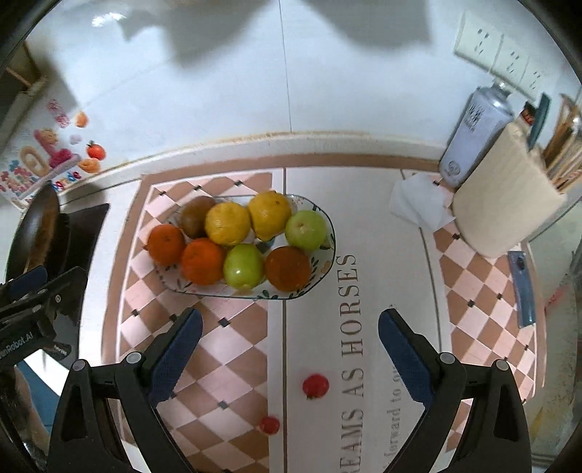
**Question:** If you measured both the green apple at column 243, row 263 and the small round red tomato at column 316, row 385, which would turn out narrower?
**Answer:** The small round red tomato

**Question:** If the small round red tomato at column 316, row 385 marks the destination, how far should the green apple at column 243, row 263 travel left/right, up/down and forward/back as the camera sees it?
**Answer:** Right 8.6 cm, down 14.4 cm and back 3.2 cm

